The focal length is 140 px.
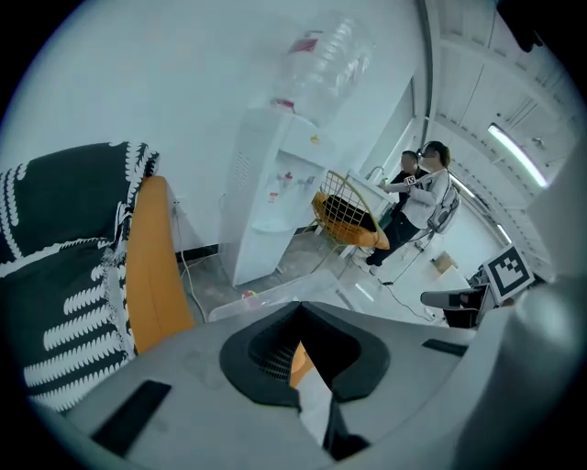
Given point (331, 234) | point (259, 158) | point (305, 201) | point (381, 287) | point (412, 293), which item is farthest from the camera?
point (412, 293)

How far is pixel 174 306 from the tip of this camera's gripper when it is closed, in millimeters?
202

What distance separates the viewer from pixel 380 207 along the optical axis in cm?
113.7

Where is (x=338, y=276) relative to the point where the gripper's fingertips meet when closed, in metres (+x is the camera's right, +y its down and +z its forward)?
(0.379, 0.331, 1.096)

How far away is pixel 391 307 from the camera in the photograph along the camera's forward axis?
1.163 m

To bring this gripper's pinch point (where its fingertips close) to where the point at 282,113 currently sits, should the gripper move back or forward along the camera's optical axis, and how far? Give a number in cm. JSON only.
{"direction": "forward", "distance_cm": 18.4}

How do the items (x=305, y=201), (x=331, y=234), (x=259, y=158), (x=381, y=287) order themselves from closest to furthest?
1. (x=259, y=158)
2. (x=305, y=201)
3. (x=331, y=234)
4. (x=381, y=287)

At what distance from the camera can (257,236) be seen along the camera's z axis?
55.7 centimetres

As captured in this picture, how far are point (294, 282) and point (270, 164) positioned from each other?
0.474 meters

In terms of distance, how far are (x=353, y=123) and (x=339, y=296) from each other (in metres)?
1.163

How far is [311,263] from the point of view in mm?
1180

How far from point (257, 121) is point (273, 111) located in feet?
0.289

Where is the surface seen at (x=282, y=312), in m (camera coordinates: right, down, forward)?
(-0.009, 0.053, 0.087)

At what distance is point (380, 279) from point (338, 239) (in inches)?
46.55

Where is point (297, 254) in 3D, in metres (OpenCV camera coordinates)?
(0.011, 0.175, 1.196)

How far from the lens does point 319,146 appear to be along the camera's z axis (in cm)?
42.0

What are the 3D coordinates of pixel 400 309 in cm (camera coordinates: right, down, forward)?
(112.3, 81.3, 118.4)

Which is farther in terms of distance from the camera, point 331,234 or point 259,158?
point 331,234

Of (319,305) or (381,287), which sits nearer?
(319,305)

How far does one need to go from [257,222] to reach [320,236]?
3.849 ft

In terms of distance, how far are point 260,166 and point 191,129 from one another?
30.7cm

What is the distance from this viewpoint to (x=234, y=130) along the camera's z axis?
44.5 cm

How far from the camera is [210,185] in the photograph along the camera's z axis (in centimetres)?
54.0

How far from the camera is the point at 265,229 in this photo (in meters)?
0.531

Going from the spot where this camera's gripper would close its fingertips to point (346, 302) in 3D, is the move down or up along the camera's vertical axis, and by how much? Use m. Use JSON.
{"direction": "down", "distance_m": 0.308}

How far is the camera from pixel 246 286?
77.2 centimetres
